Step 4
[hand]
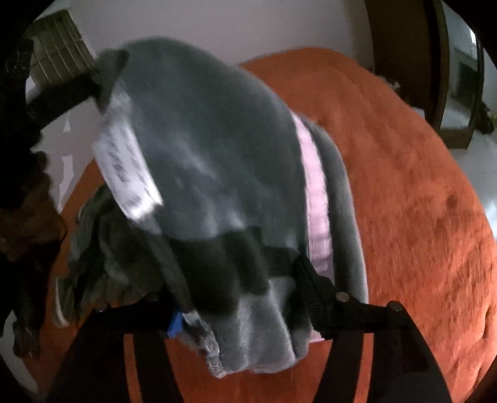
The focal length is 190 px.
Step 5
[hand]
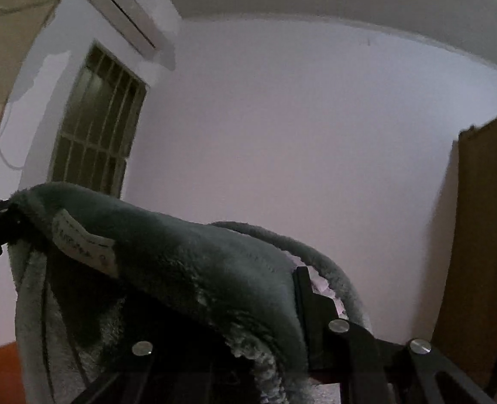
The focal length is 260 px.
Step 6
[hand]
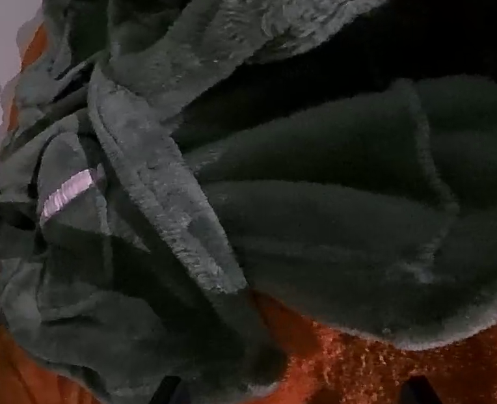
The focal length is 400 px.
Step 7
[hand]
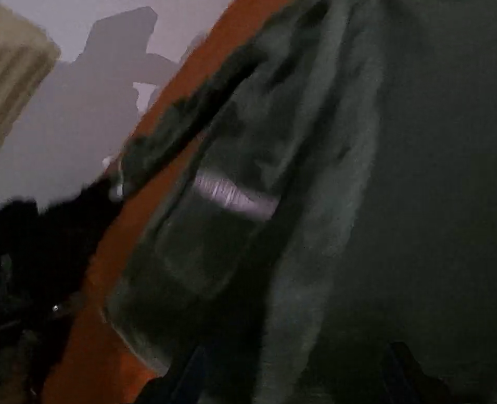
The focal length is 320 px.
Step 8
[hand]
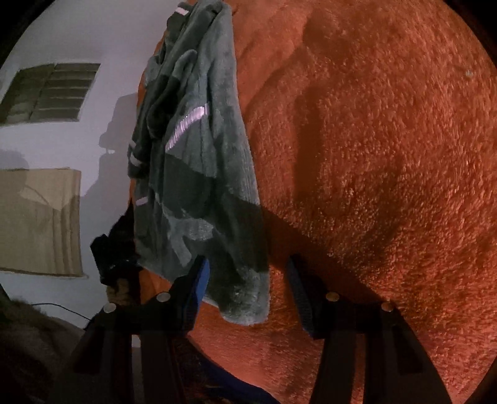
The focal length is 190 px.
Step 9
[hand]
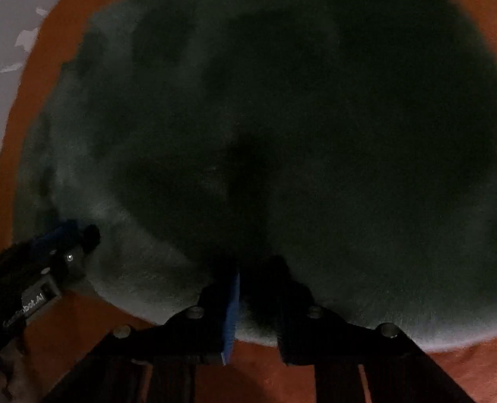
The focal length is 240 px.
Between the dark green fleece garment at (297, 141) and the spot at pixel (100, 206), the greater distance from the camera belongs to the spot at pixel (100, 206).
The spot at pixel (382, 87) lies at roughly 98 millimetres from the camera.
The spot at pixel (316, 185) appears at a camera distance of 107 millimetres.
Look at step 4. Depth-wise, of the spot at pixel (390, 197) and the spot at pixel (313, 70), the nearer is the spot at pixel (390, 197).
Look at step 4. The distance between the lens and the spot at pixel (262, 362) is 87 millimetres.
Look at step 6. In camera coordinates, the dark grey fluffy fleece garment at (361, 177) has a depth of 135 millimetres.
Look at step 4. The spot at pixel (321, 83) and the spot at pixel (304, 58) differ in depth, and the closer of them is the spot at pixel (321, 83).
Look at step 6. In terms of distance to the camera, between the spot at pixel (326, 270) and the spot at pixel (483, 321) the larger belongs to the spot at pixel (326, 270).
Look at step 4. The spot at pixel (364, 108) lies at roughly 286 millimetres from the camera.
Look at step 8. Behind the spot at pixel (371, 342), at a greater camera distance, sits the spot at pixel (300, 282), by 38 millimetres.
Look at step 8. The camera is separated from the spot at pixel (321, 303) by 72 millimetres.
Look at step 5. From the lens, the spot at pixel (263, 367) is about 65 millimetres away.
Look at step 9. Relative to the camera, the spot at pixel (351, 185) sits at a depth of 103 millimetres.
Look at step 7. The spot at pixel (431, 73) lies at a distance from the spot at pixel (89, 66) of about 888 millimetres.
